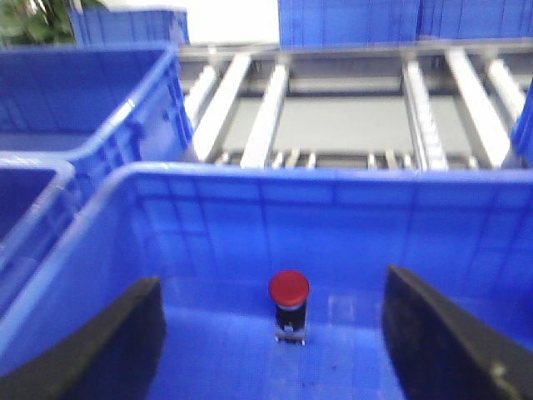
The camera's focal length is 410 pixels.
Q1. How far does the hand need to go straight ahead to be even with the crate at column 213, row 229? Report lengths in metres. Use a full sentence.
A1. In the gripper's forward direction, the gap from the tips to the crate at column 213, row 229 measures 0.280 m.

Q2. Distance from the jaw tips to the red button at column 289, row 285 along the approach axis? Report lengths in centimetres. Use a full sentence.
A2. The forward distance from the fingertips along the gripper's pointing direction to the red button at column 289, row 285 is 21.9 cm.

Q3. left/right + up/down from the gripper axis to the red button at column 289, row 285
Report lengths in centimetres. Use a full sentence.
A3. The alignment correction needed for the red button at column 289, row 285 in the tool frame is 2.0 cm to the right and 14.0 cm down.

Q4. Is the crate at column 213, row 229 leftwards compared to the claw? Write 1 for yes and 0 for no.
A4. 1

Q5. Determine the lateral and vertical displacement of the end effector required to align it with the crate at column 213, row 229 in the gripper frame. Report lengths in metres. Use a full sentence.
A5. Aligning the claw with the crate at column 213, row 229 in the end effector's frame takes 0.054 m to the left and 0.113 m down.

